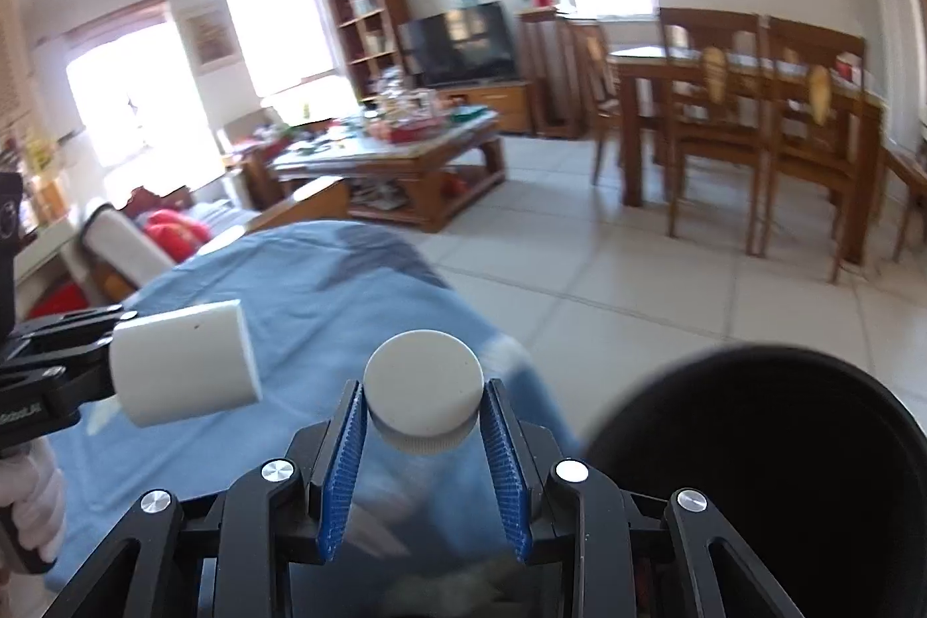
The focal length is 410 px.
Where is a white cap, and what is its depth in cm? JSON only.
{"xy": [424, 392], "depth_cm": 11.7}
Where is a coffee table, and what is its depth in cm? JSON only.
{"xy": [403, 152], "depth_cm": 200.3}
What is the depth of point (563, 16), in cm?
255.4
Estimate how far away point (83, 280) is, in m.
1.030
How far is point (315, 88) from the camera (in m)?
4.131
